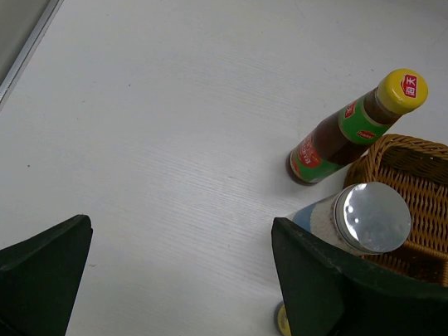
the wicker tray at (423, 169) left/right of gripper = right
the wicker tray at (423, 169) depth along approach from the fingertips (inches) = 7.6
